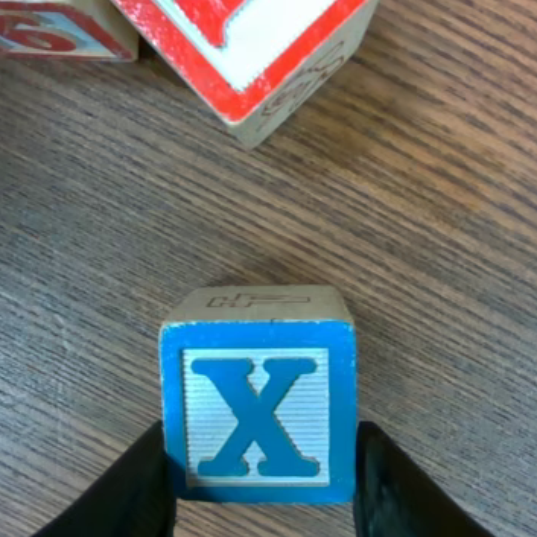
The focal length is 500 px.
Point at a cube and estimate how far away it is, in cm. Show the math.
Pixel: (256, 341)
Endpoints: (163, 394), (355, 394)
Size in the image = 355 - 163 = 192 px
Physical size ≈ 3.1 cm
Distance from the camera = focal length × physical size / size in the image = 500 × 3.1 / 192 = 8.1 cm
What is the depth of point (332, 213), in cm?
10.1
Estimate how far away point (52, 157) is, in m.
0.10
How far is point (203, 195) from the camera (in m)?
0.10
